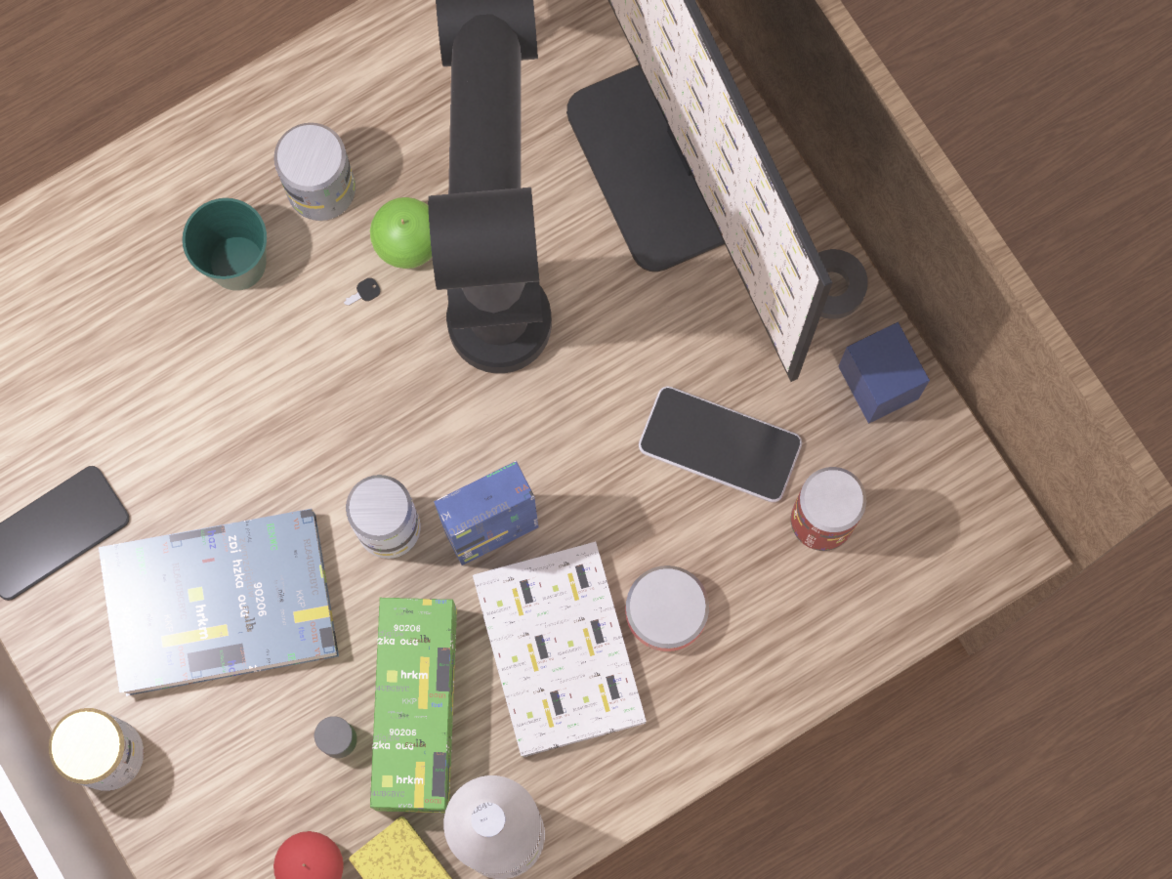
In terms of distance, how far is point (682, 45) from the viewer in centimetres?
220.0

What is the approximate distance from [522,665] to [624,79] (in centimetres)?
64.3

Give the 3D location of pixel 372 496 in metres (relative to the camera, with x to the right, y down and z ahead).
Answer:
(-0.211, 0.057, 2.336)

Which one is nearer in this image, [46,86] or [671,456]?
[671,456]

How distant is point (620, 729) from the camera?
240.8cm

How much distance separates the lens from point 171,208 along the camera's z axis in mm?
2526

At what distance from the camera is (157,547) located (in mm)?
2414

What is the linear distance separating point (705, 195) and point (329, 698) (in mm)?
643

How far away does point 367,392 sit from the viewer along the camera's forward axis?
2.48m

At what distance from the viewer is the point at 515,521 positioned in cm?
235.2

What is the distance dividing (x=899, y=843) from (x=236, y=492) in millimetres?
1151

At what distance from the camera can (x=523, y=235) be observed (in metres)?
2.03

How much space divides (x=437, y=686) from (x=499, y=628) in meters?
0.10

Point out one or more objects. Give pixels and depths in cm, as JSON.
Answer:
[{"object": "bottle", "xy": [494, 827], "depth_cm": 208.1}, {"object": "box", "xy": [488, 513], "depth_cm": 227.4}]

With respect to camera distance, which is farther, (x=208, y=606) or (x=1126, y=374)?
(x=1126, y=374)

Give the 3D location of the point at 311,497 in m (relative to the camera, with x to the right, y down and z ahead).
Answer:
(-0.287, 0.061, 2.460)

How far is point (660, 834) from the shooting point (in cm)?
315.5

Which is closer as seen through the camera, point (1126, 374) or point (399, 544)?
point (399, 544)
